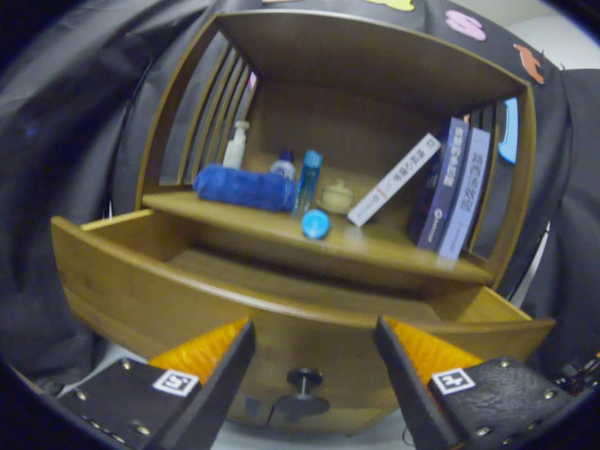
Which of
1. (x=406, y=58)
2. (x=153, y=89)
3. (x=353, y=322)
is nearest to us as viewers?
(x=353, y=322)

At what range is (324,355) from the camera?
148 mm

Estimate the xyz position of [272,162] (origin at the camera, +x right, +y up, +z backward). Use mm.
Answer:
(-76, 189, -631)

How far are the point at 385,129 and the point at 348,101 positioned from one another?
133 millimetres

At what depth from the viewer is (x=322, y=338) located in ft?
0.474

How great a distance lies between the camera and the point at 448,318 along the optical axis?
327mm

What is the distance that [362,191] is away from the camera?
24.48 inches

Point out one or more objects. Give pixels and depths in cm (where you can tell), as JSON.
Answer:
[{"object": "drawer", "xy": [172, 292], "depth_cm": 14.7}, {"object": "knob", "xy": [303, 383]}, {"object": "blue bottle", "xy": [309, 176], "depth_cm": 54.1}, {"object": "small cream jar", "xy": [337, 195], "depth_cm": 51.8}, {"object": "blue round cap", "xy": [315, 224], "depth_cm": 28.4}, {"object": "wooden cabinet", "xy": [360, 60], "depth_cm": 38.0}]

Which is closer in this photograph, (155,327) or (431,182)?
(155,327)

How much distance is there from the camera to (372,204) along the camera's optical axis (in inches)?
17.59

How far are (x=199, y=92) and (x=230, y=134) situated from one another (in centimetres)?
27.1

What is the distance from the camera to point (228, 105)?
480mm

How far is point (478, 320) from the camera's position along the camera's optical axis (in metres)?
0.258

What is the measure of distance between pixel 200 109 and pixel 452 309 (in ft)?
1.946

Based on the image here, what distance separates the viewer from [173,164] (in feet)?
2.133

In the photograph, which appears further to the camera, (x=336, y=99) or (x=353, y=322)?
(x=336, y=99)

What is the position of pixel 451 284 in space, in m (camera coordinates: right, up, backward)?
(0.260, -0.118, -0.355)

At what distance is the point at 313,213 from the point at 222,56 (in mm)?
406
